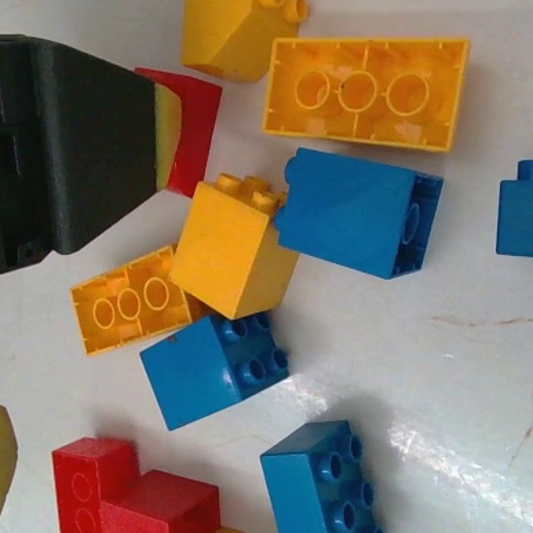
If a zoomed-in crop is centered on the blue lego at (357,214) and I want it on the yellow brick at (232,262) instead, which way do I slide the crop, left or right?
left
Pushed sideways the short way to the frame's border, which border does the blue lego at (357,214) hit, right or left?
right
